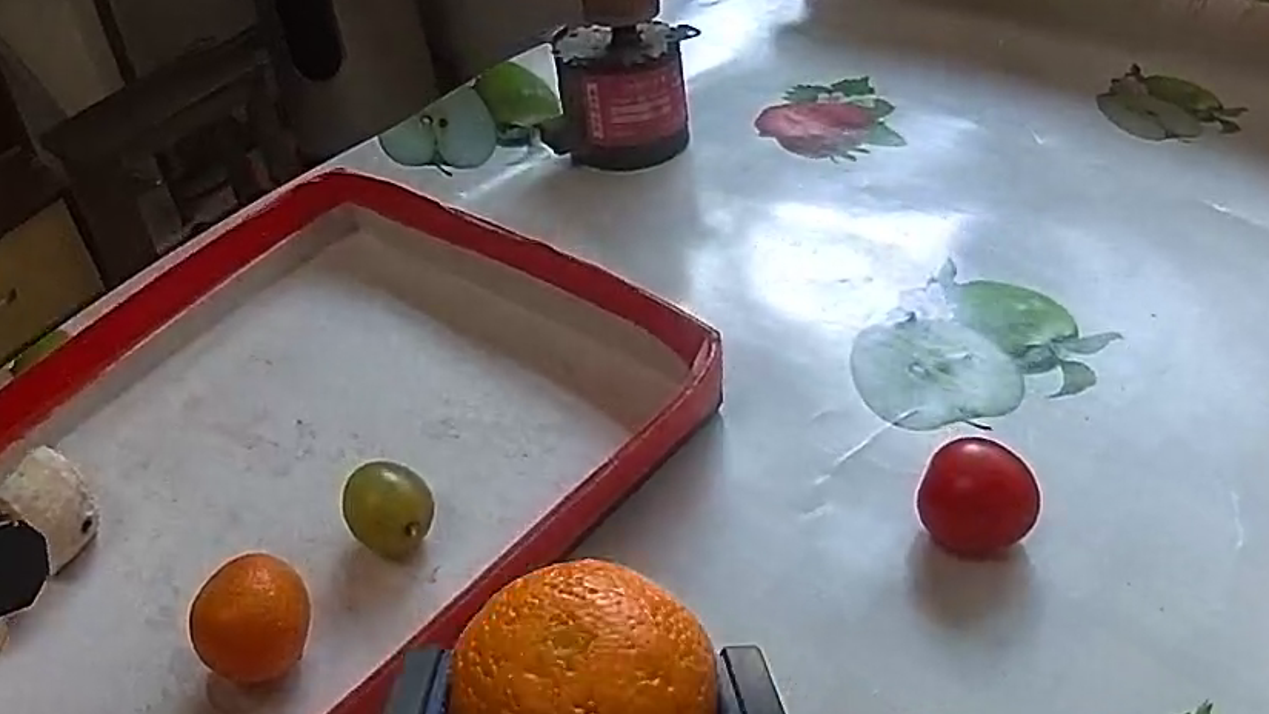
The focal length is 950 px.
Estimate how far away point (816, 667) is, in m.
0.233
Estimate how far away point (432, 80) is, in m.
2.098
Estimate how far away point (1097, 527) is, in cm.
24.6
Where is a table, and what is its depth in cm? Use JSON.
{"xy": [1088, 230], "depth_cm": 34.7}
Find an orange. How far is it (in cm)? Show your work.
Pixel: (583, 696)
Edge pixels: (449, 700), (716, 700)
Span in the image = 716 - 449 = 267 px
Physical span ≈ 3.1 cm
Depth = focal length · physical span / span in the image = 950 · 3.1 / 267 = 11.0 cm
